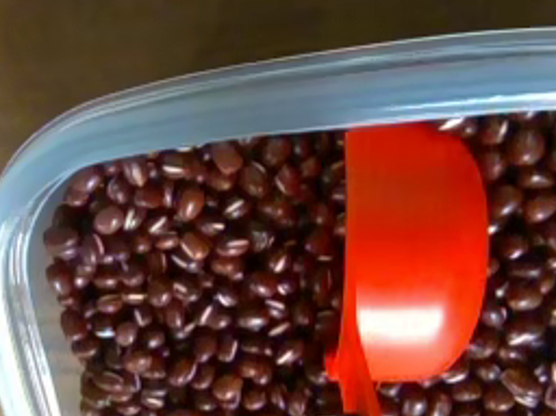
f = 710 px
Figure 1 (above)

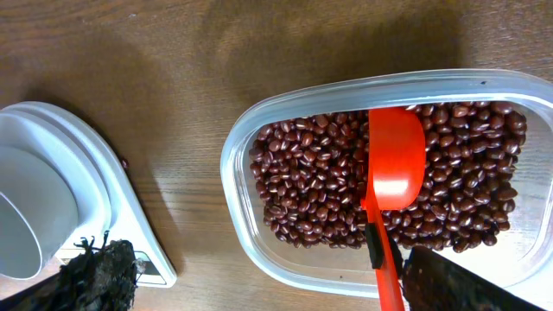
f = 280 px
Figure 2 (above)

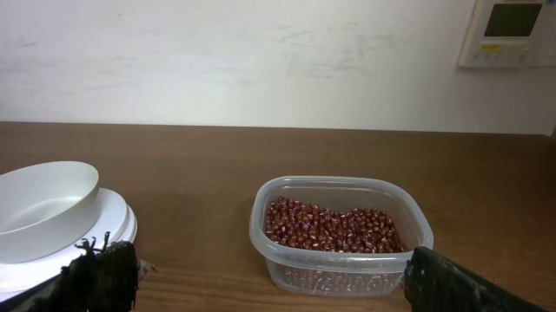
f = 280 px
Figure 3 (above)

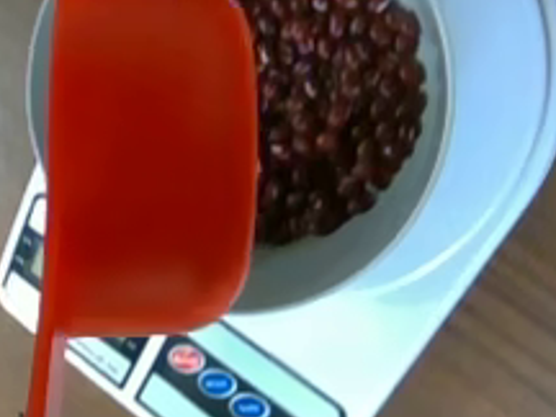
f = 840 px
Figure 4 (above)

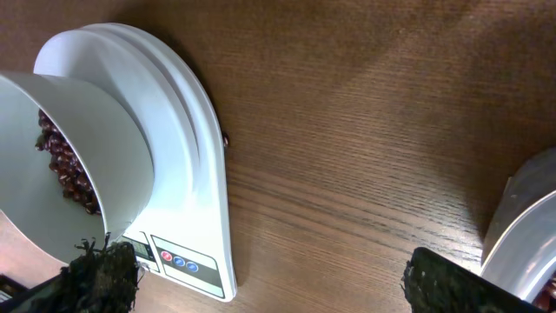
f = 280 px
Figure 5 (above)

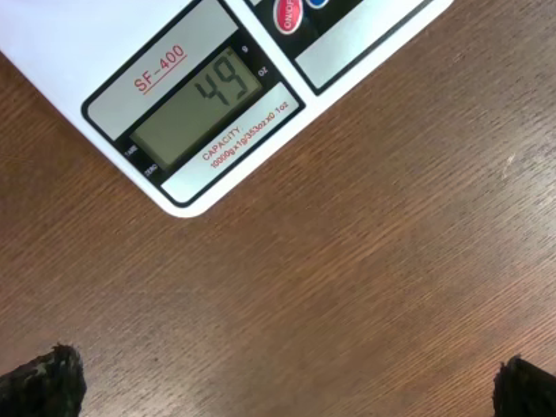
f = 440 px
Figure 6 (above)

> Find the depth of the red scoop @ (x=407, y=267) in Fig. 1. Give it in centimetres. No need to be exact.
14
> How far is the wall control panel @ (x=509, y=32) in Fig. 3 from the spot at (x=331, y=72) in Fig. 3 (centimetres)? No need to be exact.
32
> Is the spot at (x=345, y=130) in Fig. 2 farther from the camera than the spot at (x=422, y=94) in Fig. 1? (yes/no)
Yes.
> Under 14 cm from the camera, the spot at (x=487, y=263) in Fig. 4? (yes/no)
No.
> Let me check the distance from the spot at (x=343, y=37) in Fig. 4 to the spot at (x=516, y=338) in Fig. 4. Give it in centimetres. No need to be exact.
12
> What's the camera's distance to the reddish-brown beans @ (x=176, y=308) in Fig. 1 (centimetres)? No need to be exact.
16
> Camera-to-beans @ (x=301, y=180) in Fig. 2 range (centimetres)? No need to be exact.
17
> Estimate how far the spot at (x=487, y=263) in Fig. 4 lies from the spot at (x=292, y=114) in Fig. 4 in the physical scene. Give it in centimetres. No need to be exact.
9
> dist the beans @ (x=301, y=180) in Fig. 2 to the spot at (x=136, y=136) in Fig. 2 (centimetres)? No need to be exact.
17
